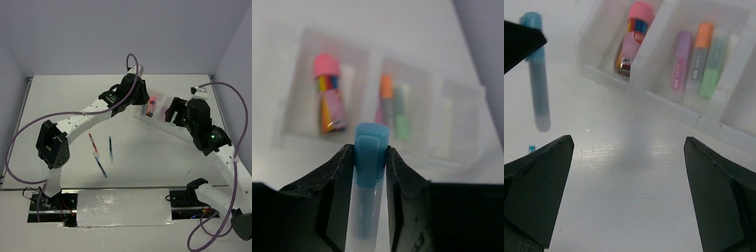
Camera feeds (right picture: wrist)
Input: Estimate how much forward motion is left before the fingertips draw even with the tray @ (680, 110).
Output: 14.2 centimetres forward.
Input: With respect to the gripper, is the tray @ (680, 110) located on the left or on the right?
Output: That's right.
